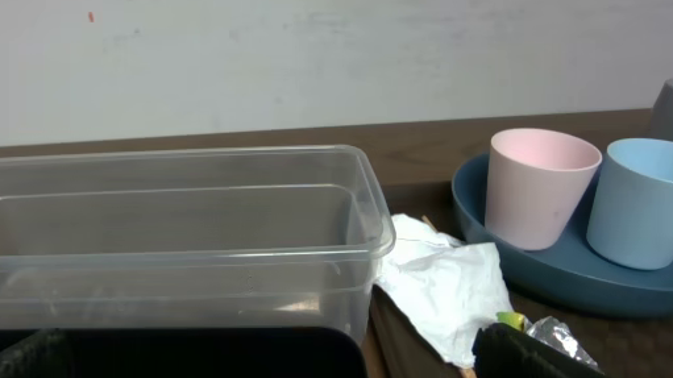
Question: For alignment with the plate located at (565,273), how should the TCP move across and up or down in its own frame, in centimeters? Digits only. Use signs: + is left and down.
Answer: (-19.2, 9.5)

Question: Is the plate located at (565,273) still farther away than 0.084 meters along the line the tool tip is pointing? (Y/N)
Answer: Y.

